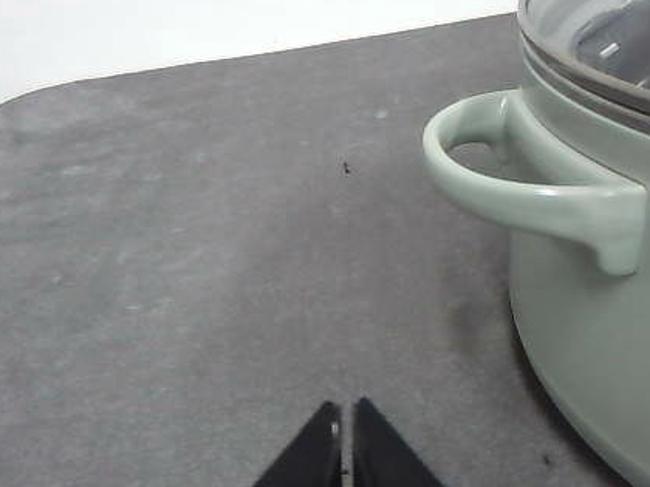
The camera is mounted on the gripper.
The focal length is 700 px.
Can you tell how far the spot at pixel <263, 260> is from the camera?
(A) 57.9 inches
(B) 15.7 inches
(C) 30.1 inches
B
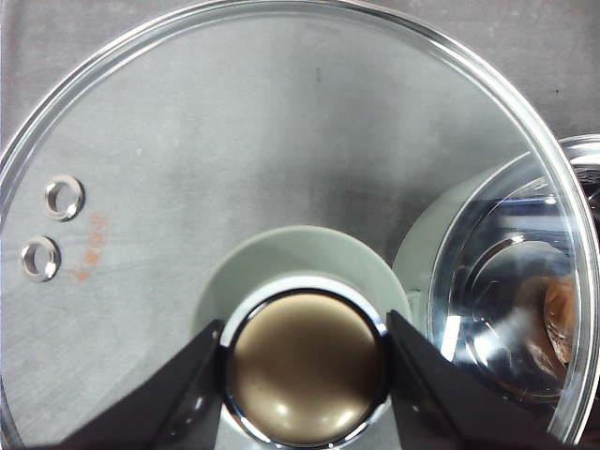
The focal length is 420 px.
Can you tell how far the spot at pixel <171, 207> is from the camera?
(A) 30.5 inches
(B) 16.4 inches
B
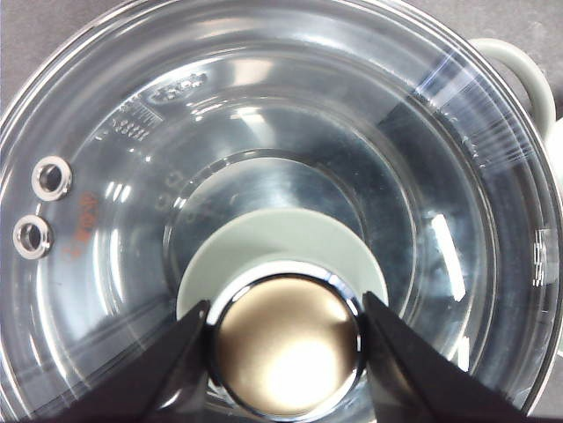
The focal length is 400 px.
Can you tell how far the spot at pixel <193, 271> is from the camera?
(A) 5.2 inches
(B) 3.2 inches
A
